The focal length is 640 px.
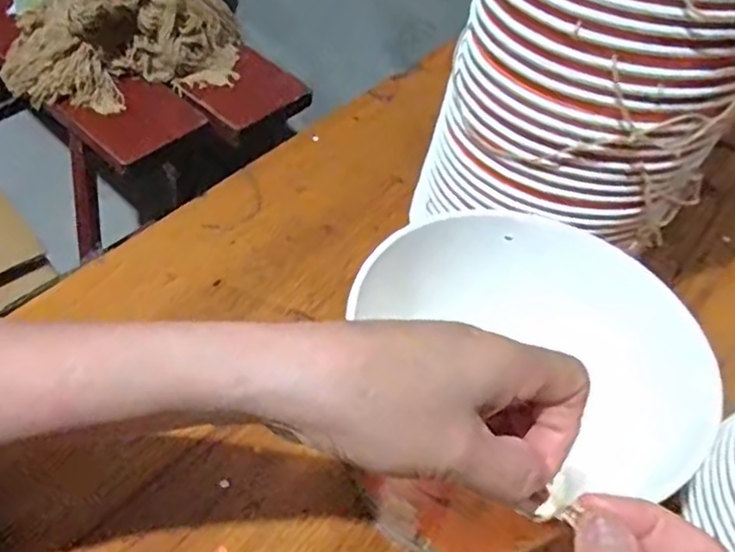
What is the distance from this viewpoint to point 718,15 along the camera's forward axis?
0.33 metres

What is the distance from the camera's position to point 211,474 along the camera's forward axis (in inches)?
15.02

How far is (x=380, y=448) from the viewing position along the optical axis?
0.703ft

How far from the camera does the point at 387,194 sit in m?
0.56

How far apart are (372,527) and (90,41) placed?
78.5 cm

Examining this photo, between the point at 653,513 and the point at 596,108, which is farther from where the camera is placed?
the point at 596,108

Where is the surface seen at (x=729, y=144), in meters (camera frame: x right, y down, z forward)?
(0.326, -0.122, 0.673)

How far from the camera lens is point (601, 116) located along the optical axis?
0.38 meters

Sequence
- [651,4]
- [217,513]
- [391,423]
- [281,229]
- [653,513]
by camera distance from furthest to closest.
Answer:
[281,229], [217,513], [651,4], [653,513], [391,423]

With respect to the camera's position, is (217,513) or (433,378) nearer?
(433,378)

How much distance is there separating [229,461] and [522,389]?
21.7cm

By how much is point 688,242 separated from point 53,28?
2.663 feet

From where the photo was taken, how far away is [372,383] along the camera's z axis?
21.4cm

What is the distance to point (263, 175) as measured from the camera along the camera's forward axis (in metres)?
0.55

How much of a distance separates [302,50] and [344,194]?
0.64m

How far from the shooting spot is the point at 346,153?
0.59 metres

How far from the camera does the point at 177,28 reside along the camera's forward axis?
0.91m

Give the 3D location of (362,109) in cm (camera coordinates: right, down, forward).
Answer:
(-0.9, -16.5, 64.2)

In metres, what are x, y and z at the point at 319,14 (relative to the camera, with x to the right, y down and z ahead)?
(-0.086, -0.436, 1.068)

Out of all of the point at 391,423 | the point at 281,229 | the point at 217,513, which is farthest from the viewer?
the point at 281,229

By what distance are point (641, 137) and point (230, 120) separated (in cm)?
67.2

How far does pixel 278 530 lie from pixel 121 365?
0.656ft

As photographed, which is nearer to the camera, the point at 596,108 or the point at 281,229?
the point at 596,108
